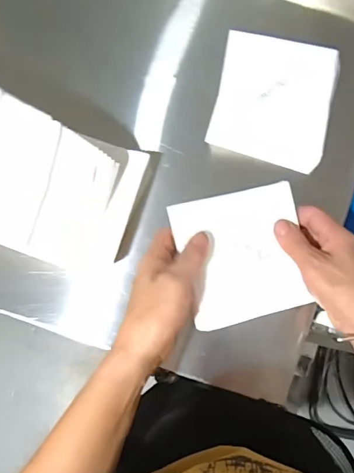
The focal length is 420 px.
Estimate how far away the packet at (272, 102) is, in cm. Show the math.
Endpoints: (288, 40), (260, 161)
Actual size ≈ 13.1 cm
Apparent size = √((288 - 260)² + (161 - 40)²) = 124 px
Depth = focal length · actual size / apparent size = 420 · 13.1 / 124 = 44.4 cm
